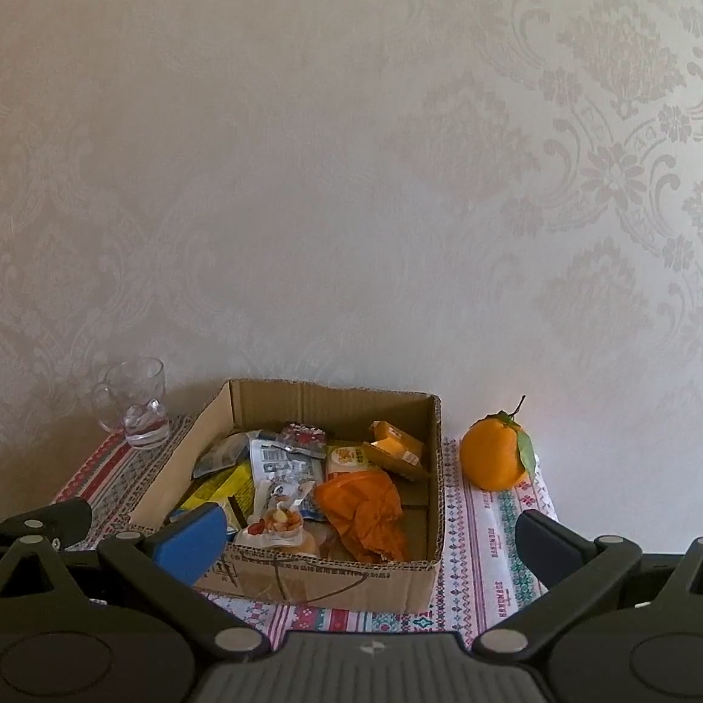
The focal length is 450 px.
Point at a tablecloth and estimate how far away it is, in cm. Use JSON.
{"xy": [485, 535], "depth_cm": 43.0}
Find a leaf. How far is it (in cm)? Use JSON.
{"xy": [526, 454], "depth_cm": 46.1}
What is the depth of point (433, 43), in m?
0.35
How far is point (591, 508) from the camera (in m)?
0.61
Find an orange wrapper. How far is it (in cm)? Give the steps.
Position in the image: (366, 511)
Edges: (328, 522), (403, 513)
Size in pixels = sqrt((403 - 328)^2 + (522 - 513)^2) = 76 px
Actual size: about 6.9 cm
Depth = focal length * actual size / size in pixels = 450 * 6.9 / 76 = 40.9 cm
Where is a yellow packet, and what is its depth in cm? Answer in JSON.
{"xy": [221, 489], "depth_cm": 41.8}
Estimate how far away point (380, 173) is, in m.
0.43
